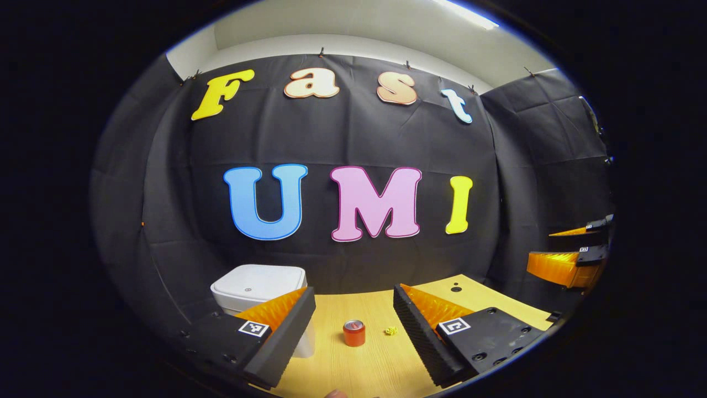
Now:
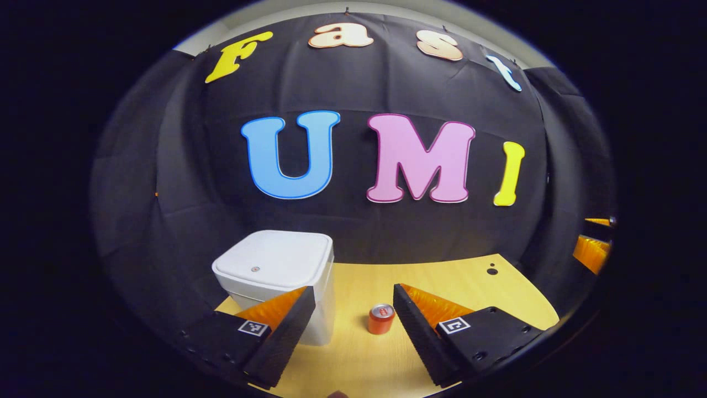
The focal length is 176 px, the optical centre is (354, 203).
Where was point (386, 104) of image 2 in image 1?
[345, 157]
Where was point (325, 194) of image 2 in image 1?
[296, 236]
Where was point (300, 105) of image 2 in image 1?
[275, 157]
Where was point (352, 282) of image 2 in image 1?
[326, 310]
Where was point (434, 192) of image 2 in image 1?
[388, 229]
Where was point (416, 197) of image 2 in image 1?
[373, 235]
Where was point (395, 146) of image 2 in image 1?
[353, 194]
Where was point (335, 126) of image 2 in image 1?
[304, 178]
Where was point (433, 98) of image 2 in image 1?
[385, 149]
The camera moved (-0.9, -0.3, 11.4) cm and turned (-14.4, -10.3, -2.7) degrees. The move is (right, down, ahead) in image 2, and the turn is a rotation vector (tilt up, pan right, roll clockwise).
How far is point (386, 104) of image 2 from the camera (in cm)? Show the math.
Match in image 1: (345, 157)
Lens distortion: too large to triangulate
Depth by eye ≈ 45.7 cm
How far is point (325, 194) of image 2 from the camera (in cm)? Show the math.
Match in image 1: (296, 236)
Lens distortion: small
Without the rotation = (296, 236) rotated by (14.4, 10.3, 2.7) degrees = (330, 189)
Disparity in x = 330 - 325 = 5 px, too small to triangulate
Depth by eye ≈ 57.2 cm
